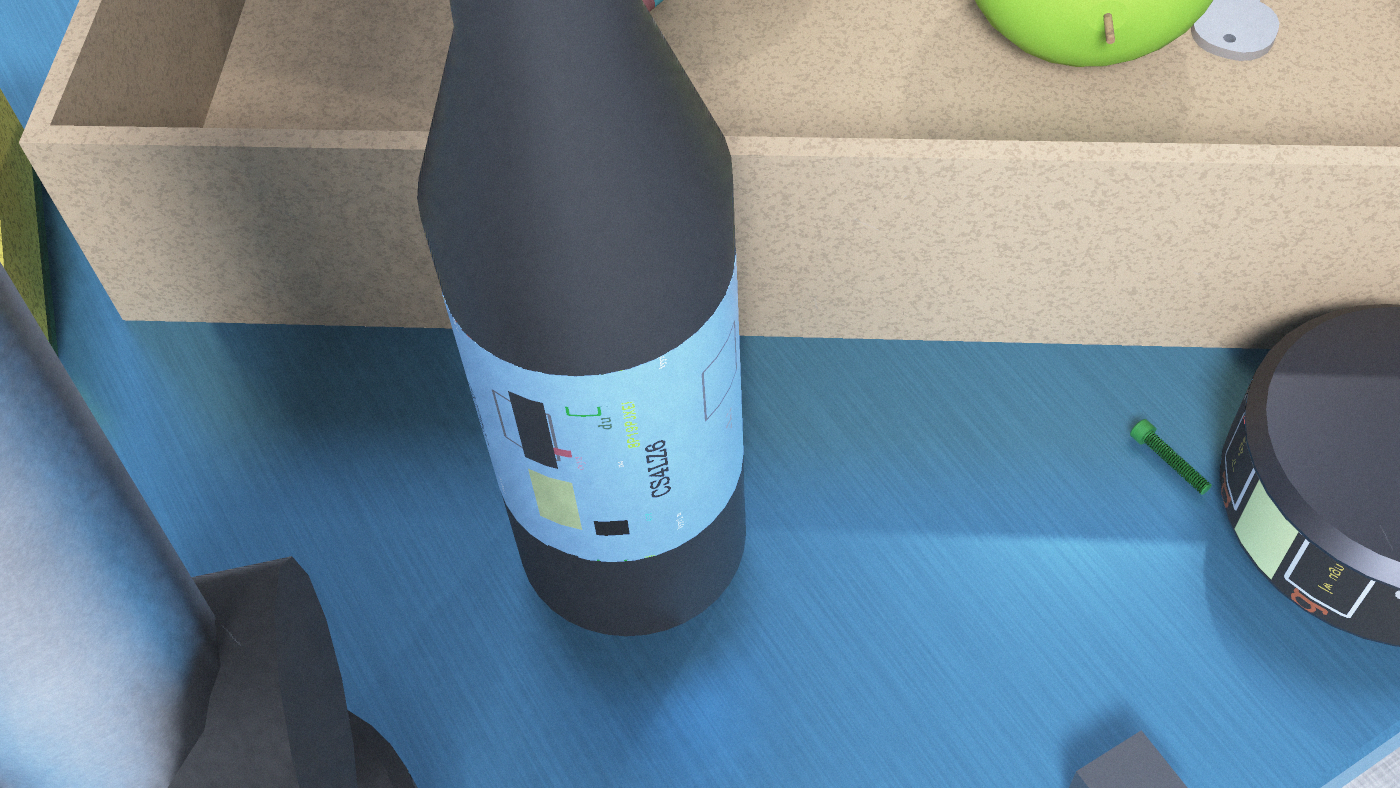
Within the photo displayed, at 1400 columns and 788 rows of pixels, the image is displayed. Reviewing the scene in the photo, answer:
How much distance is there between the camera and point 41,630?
0.678ft

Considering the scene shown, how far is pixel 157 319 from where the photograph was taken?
0.45 m

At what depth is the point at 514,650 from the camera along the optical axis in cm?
38.6

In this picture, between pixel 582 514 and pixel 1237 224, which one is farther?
pixel 1237 224

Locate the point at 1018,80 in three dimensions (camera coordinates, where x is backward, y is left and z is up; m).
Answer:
(-0.487, -0.102, 0.100)

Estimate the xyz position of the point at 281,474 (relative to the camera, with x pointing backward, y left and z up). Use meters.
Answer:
(-0.419, 0.115, -0.022)

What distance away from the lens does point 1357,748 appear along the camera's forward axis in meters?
0.36

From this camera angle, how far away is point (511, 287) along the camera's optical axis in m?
0.27

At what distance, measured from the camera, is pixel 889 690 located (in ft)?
1.23

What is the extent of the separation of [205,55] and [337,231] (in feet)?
0.39

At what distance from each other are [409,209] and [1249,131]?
10.12 inches

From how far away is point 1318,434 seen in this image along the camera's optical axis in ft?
1.22

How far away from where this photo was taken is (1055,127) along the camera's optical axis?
475 millimetres

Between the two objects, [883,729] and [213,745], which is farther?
[883,729]

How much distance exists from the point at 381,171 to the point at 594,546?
0.380 ft

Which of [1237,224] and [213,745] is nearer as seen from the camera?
[213,745]

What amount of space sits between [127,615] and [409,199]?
19.6cm
